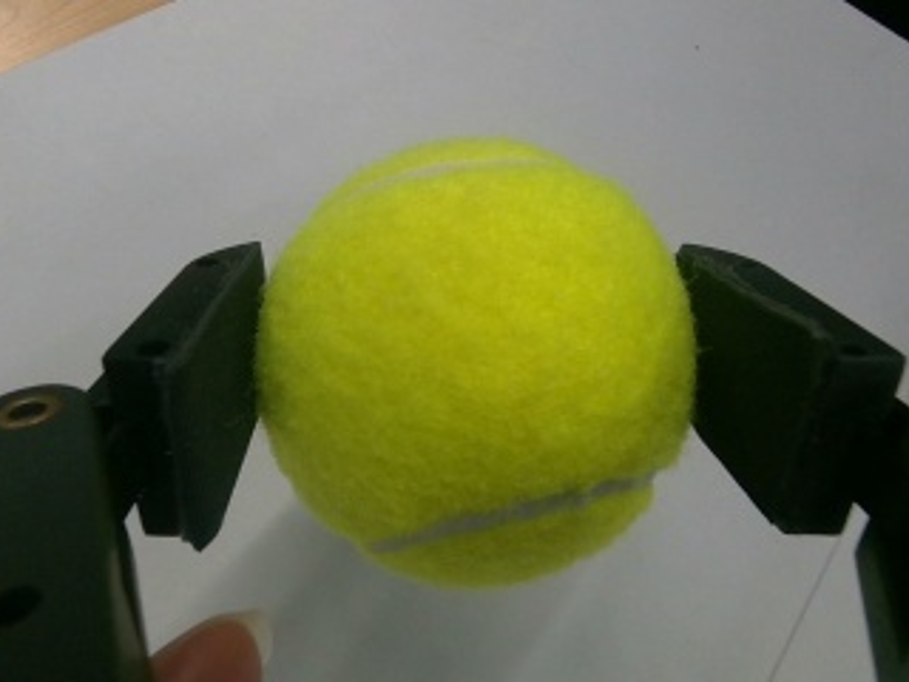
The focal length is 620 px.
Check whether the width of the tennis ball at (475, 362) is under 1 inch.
No.
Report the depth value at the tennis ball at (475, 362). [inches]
3.1 inches.
